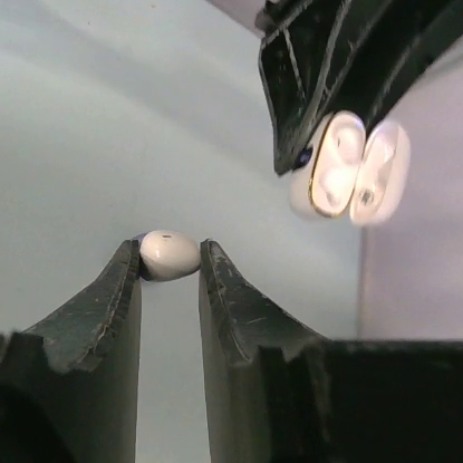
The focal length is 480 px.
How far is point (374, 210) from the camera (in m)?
0.211
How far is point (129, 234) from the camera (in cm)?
56.3
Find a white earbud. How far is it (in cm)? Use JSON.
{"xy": [167, 253], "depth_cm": 12.9}
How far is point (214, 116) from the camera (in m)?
0.691
